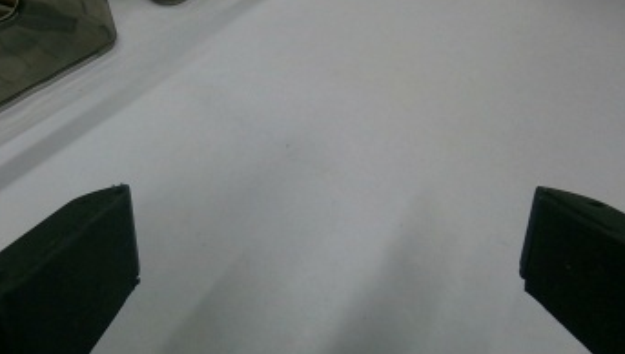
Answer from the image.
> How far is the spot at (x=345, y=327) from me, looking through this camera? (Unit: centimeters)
Roughly 12.5 centimetres.
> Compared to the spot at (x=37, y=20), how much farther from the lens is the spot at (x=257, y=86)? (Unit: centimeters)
Roughly 3.7 centimetres.
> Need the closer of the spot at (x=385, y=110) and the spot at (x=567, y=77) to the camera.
The spot at (x=385, y=110).
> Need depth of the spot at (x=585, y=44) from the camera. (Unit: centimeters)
Roughly 24.0 centimetres.
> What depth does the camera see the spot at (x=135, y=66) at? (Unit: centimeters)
Roughly 17.3 centimetres.
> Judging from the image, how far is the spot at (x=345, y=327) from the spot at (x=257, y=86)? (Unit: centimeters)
Roughly 10.9 centimetres.
